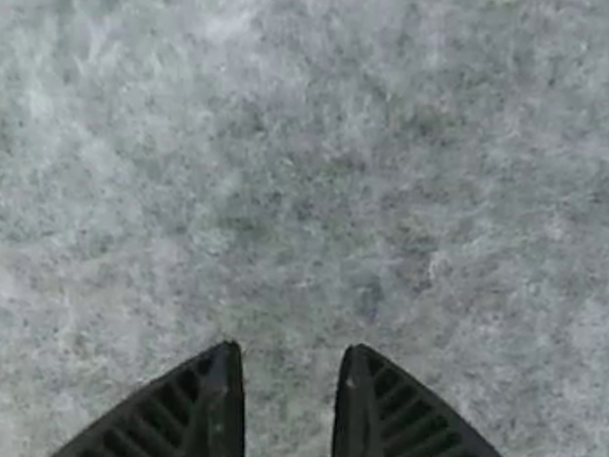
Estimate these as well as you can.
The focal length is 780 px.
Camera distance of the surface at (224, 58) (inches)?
5 in
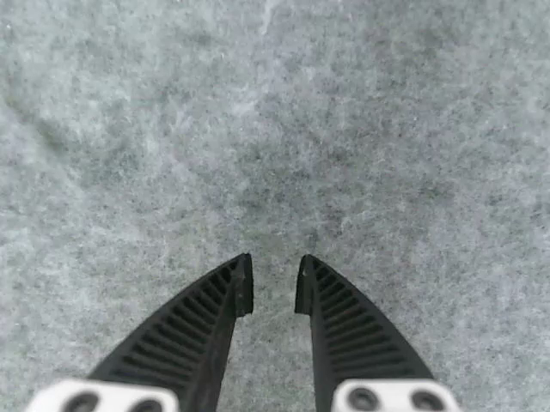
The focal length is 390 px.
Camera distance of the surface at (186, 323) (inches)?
4 in
